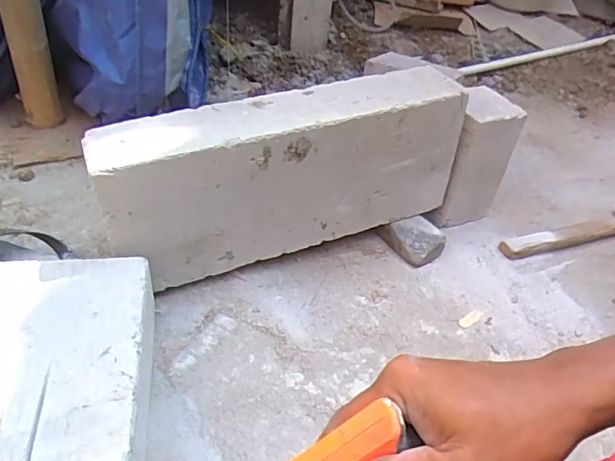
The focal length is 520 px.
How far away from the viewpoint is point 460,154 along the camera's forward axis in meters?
0.773

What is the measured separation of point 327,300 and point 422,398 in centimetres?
45.1

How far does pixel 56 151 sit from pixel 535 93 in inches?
45.27

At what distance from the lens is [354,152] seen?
26.76 inches

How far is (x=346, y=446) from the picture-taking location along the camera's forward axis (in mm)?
271

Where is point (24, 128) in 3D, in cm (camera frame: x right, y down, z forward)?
(-53.1, -19.2, 97.1)

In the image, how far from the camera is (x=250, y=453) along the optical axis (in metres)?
0.544

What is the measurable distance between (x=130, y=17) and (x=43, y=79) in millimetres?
228

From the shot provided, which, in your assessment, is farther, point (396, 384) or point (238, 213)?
point (238, 213)

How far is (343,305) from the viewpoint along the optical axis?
2.342ft

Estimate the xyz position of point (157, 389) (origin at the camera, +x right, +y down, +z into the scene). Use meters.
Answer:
(-0.171, 0.181, 0.589)

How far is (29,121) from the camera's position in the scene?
97.7cm

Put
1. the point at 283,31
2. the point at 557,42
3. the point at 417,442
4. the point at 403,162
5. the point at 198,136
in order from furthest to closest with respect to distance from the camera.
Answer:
the point at 557,42 > the point at 283,31 > the point at 403,162 > the point at 198,136 > the point at 417,442

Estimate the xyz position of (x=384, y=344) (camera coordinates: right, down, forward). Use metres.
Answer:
(0.099, 0.147, 0.665)

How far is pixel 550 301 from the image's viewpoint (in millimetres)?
747

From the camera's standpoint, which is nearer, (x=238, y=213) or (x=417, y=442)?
(x=417, y=442)

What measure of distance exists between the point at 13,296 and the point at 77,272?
2.66 inches

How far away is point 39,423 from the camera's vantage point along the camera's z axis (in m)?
0.444

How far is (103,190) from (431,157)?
44.9 centimetres

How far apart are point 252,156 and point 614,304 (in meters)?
0.565

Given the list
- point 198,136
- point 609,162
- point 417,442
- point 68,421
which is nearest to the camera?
point 417,442

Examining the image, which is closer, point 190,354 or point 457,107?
point 190,354

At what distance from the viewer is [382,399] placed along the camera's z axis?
0.270 m
